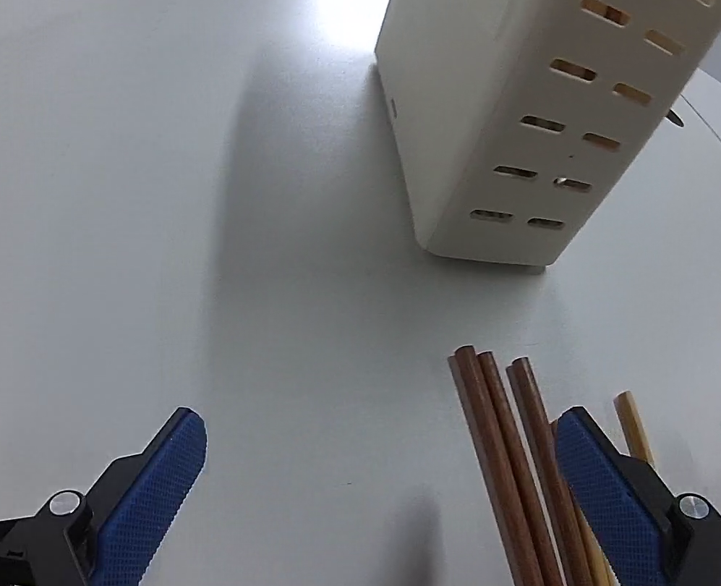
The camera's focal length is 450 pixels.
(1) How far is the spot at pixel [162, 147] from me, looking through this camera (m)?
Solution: 0.188
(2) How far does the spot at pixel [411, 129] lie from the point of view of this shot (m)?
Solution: 0.203
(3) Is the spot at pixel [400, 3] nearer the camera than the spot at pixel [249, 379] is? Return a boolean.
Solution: false
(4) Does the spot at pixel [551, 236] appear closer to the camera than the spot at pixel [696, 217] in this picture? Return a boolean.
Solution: true
